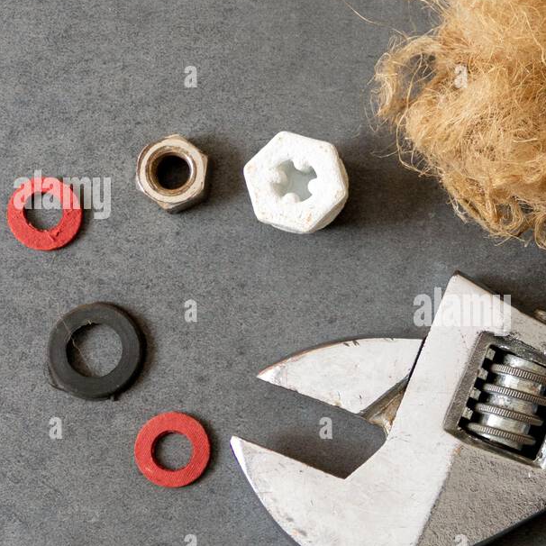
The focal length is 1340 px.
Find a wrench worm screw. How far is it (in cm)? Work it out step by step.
Pixel: (512, 402)
Opposite edges: (506, 448), (516, 354)
Size in the image = √((516 − 506)² + (448 − 354)²) = 95 px
Actual size ≈ 2.2 cm
Distance from the camera = focal length × actual size / size in the image = 1340 × 2.2 / 95 = 31.0 cm
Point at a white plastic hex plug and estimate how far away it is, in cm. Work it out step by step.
Pixel: (296, 183)
Opposite edges: (243, 168), (346, 197)
Size in the image = √((346 − 243)² + (197 − 168)²) = 107 px
Actual size ≈ 2.5 cm
Distance from the camera = focal length × actual size / size in the image = 1340 × 2.5 / 107 = 31.3 cm
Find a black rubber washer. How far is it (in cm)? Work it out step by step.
Pixel: (113, 376)
Opposite edges: (60, 388), (130, 315)
Size in the image = √((130 − 60)² + (388 − 315)²) = 101 px
Actual size ≈ 2.5 cm
Distance from the camera = focal length × actual size / size in the image = 1340 × 2.5 / 101 = 33.2 cm
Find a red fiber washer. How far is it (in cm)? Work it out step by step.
Pixel: (44, 232)
Opposite edges: (14, 191), (75, 235)
Size in the image = √((75 − 14)² + (235 − 191)²) = 75 px
Actual size ≈ 1.9 cm
Distance from the camera = focal length × actual size / size in the image = 1340 × 1.9 / 75 = 33.9 cm
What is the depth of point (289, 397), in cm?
33.3
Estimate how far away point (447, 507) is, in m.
0.319
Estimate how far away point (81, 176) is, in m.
0.337
